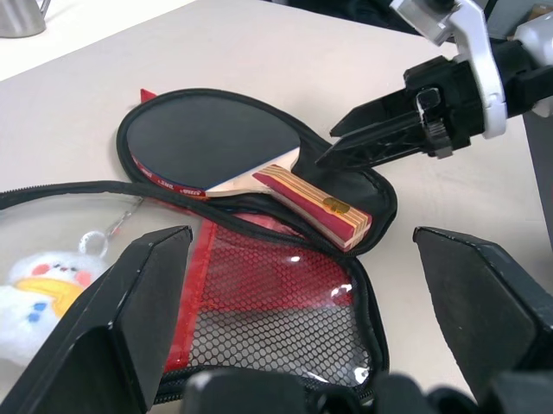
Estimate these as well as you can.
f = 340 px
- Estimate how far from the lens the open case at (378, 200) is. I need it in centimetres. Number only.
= 29.2
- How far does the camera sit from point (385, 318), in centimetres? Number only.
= 22.6
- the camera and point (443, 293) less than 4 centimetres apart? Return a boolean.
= False
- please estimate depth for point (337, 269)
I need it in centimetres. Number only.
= 23.9
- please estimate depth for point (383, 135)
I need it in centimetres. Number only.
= 21.4
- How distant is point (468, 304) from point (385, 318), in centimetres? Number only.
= 16.0
